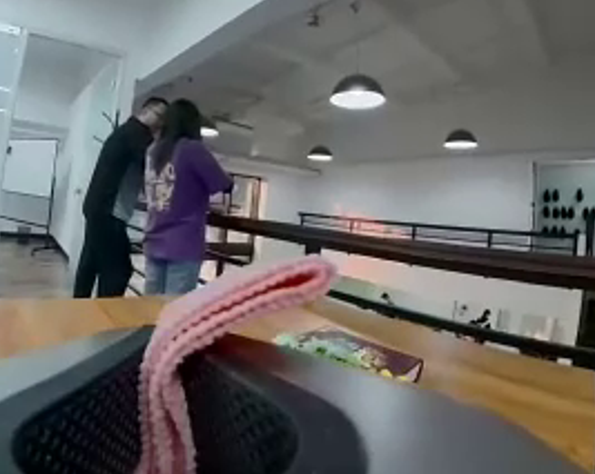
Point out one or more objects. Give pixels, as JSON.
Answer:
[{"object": "pink cloth", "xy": [226, 301]}]

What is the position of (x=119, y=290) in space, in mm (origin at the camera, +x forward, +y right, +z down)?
(1901, -1062, 370)

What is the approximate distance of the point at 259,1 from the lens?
1517 millimetres

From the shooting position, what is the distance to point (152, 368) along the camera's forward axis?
0.091 meters

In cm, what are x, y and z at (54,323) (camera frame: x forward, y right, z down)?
(58.8, -48.5, 20.8)

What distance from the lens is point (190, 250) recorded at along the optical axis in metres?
1.524

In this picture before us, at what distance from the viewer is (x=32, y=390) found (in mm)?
58

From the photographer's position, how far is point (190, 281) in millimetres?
1545

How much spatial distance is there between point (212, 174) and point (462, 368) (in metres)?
1.212

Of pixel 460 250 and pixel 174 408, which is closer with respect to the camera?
pixel 174 408

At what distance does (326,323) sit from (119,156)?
1545 millimetres

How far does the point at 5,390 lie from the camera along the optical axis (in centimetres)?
5.4

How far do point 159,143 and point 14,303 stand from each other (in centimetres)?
114.5

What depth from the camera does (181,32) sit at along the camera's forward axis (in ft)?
6.874

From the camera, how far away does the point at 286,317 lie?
3.154 ft
